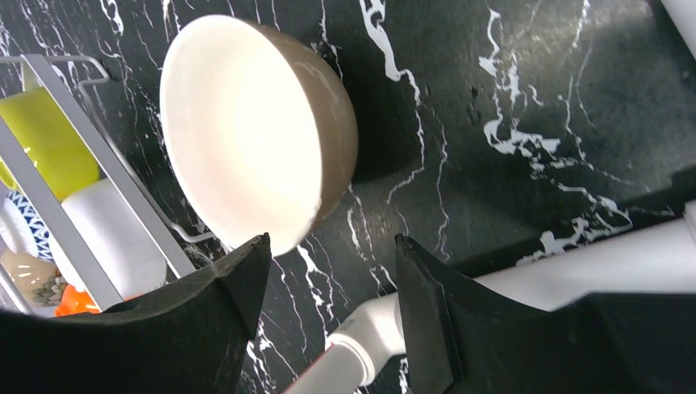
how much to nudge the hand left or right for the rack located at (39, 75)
25.5 cm to the left
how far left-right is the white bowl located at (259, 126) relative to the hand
4.5 cm to the left
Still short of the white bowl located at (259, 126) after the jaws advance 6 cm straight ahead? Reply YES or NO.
YES
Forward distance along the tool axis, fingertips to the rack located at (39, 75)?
19.8 cm
